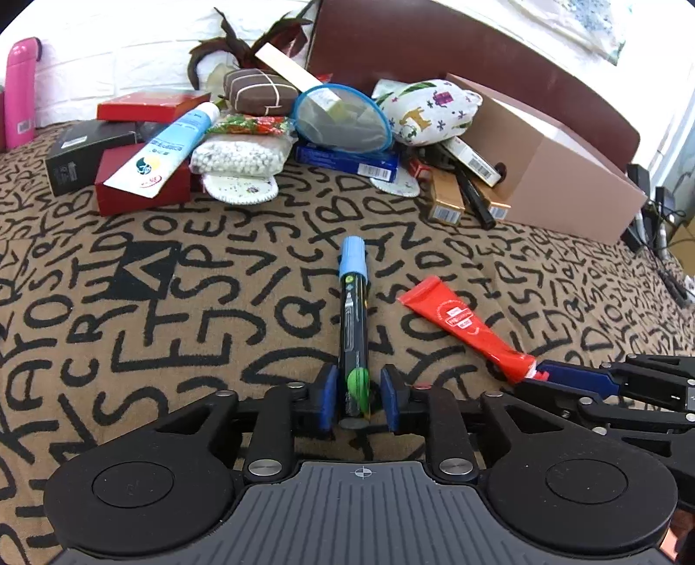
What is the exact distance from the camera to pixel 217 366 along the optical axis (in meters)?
0.152

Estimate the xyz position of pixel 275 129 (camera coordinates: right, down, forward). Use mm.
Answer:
(-72, -142, 246)

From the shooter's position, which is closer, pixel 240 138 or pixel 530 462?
pixel 530 462

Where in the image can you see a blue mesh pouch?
[343, 122]

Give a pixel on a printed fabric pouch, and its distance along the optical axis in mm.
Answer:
(429,112), 285 mm

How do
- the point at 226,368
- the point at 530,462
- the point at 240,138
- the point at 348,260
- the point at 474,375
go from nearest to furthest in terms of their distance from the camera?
the point at 530,462
the point at 226,368
the point at 474,375
the point at 348,260
the point at 240,138

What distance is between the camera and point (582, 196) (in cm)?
34.2

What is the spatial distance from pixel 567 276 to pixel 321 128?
0.990 feet

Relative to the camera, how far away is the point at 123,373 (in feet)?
0.428

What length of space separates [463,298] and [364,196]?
0.143 m

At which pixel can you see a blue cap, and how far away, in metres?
(352, 259), 0.214 metres

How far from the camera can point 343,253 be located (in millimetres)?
224

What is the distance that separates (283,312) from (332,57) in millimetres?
430

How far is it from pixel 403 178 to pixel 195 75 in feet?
1.223

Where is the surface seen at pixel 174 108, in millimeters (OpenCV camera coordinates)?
(-183, -184, 242)

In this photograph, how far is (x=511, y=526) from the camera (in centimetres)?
4.2

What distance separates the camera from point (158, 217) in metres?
0.215

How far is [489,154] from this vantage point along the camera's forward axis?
0.363 meters

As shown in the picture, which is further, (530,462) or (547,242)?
(547,242)

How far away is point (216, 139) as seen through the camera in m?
0.227

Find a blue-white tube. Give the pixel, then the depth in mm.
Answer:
(174, 143), 210 mm
